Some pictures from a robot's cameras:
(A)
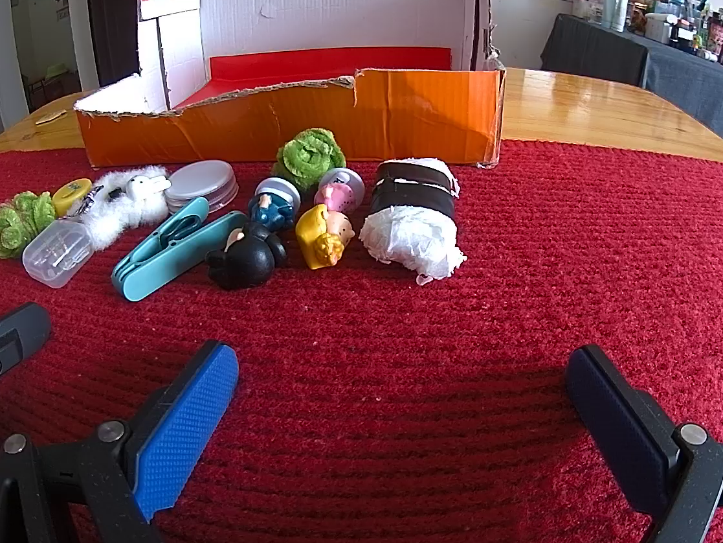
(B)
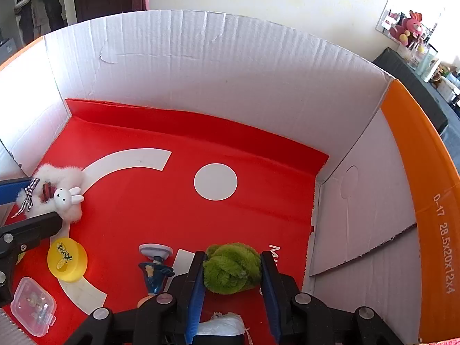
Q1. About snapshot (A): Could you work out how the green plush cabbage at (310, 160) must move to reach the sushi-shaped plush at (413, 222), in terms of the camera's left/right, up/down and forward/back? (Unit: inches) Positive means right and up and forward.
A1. [1.7, -1.1, -1.3]

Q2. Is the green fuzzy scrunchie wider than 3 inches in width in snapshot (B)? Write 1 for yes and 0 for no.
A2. 0

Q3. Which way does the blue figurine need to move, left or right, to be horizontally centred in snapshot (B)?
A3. right

